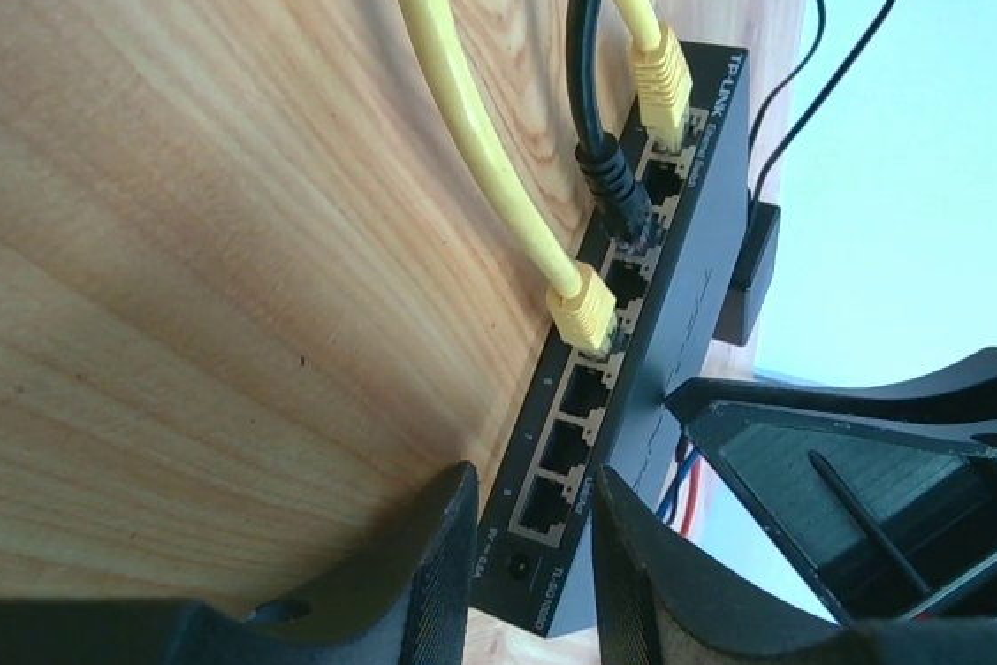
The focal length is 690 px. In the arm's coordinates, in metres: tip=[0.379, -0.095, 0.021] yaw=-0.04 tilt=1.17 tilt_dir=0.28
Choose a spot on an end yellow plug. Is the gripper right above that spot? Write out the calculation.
End yellow plug: at (582, 317)
Where the gripper would land: (472, 471)
Offset right in the image ≈ 0.016 m
Offset up in the image ≈ 0.035 m
Image right, in the arm's axes = (cos(yaw), sin(yaw)) = (cos(-0.04), sin(-0.04)) = (0.999, -0.040)
Image up, in the arm's axes = (-sin(yaw), cos(yaw)) = (0.040, 0.999)
Move = offset right * image right + offset up * image up = 0.016 * (0.999, -0.040) + 0.035 * (0.040, 0.999) = (0.017, 0.034) m
Target = tip + move = (0.379, -0.095) + (0.017, 0.034) = (0.396, -0.061) m
Length of the move = sqrt(0.017^2 + 0.034^2) = 0.038 m
Lined up (within 0.02 m)? 0.038 >= 0.02, so no
